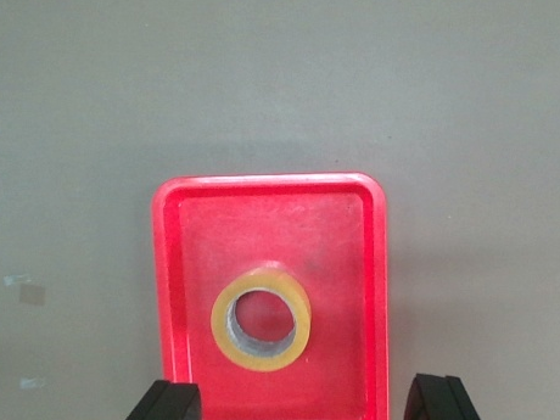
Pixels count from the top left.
Prompt: Would the tape make it through a 4 cm-wide passage? (yes/no)
Response: no

